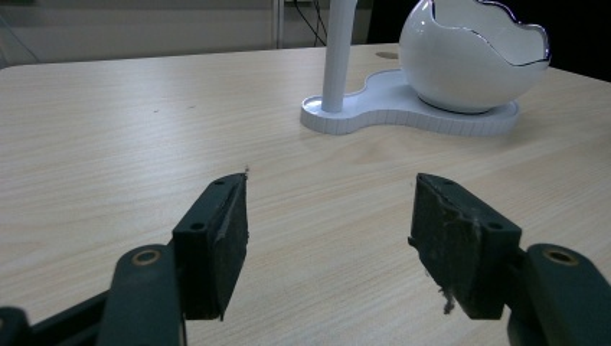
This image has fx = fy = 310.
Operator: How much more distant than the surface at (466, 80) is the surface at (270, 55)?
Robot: Something like 0.229 m.
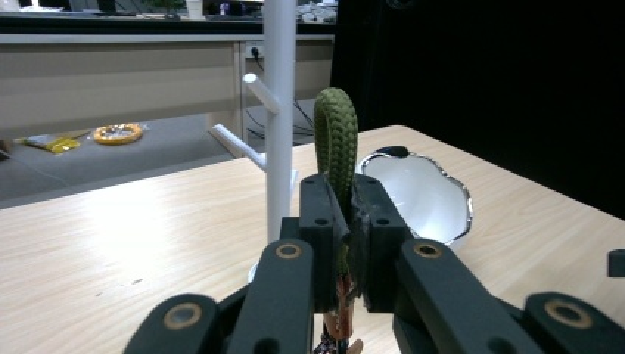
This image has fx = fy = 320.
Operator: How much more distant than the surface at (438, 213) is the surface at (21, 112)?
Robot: Something like 0.858 m.
